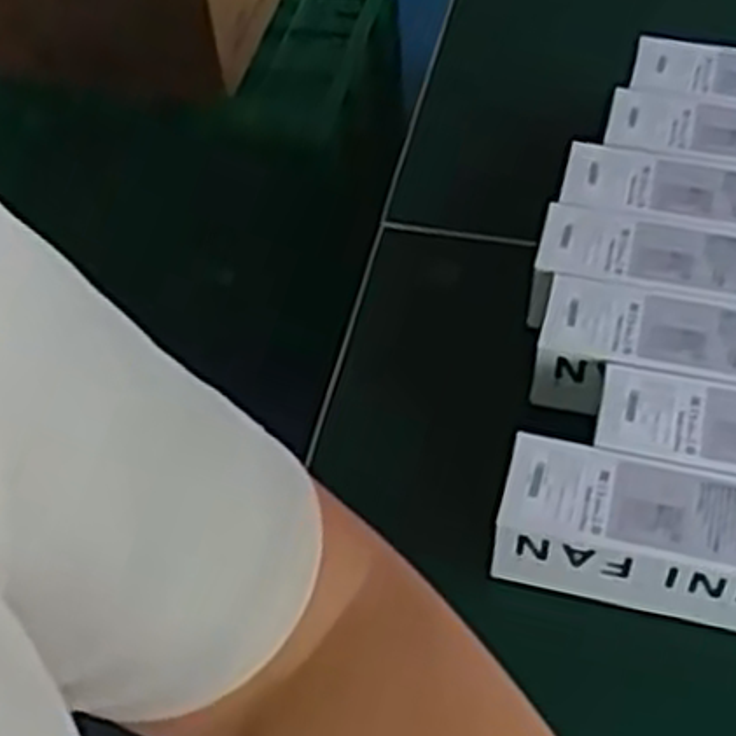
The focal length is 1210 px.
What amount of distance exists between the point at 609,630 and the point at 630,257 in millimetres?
232

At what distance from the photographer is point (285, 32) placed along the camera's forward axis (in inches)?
64.40

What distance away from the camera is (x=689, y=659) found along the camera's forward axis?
26.66 inches

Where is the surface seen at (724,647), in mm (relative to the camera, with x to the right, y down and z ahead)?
(196, 153, 669)

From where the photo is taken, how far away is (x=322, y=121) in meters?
1.581

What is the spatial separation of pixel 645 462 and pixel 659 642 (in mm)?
104

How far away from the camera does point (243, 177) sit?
1613mm

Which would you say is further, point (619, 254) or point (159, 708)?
point (619, 254)

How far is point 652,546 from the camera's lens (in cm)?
63.2

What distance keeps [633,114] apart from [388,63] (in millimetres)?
813

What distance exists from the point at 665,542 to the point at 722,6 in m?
0.877

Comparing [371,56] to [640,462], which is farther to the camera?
[371,56]

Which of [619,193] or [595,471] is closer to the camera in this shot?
[595,471]

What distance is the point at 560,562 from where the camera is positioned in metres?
0.654

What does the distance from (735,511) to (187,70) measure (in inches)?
43.46

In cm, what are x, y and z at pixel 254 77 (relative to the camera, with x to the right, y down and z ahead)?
(-15.3, -39.2, 162.4)

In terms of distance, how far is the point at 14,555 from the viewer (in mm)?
249

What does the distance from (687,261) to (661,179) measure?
0.248 ft

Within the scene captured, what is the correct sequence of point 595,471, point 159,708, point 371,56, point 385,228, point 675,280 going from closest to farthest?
point 159,708, point 595,471, point 675,280, point 385,228, point 371,56

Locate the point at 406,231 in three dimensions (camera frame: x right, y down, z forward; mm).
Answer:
(28, -99, 874)

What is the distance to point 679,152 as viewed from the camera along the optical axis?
0.810m

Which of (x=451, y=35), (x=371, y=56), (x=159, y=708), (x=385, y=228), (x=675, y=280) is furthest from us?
(x=371, y=56)

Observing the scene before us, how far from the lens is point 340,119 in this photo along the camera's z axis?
1572 mm
